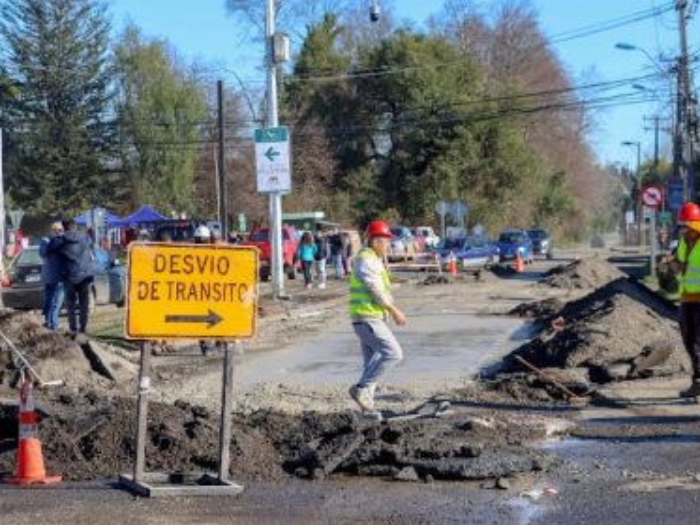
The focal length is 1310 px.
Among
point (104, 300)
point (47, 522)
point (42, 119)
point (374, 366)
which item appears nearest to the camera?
point (47, 522)

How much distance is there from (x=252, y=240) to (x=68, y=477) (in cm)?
3830

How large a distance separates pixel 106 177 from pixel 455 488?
6958 cm

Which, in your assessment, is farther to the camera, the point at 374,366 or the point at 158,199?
the point at 158,199

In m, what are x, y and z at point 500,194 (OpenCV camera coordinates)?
(8.92, -4.08, 78.95)

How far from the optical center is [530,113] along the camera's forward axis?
77.4 m

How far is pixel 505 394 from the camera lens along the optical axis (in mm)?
14161

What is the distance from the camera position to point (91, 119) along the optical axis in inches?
2996

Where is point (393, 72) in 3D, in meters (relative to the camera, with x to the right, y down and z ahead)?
(2.43, -10.79, 74.88)

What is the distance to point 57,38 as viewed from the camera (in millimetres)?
74082

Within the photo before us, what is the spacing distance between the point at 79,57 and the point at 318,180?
15.7m

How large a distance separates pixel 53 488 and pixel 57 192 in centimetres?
6686

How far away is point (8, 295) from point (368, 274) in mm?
19408

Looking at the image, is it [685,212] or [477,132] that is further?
[477,132]

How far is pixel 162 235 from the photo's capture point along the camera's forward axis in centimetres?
4971

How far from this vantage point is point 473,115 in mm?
75592

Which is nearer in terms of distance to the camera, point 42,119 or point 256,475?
point 256,475

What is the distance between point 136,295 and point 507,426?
401 cm

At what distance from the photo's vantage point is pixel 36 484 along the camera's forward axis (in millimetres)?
9574

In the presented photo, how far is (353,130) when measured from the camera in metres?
78.0

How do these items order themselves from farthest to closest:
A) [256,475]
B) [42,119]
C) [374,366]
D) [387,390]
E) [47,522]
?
1. [42,119]
2. [387,390]
3. [374,366]
4. [256,475]
5. [47,522]

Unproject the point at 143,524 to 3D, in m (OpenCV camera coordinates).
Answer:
(-1.32, 1.67, 8.31)

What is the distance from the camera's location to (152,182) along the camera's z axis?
77.5 metres
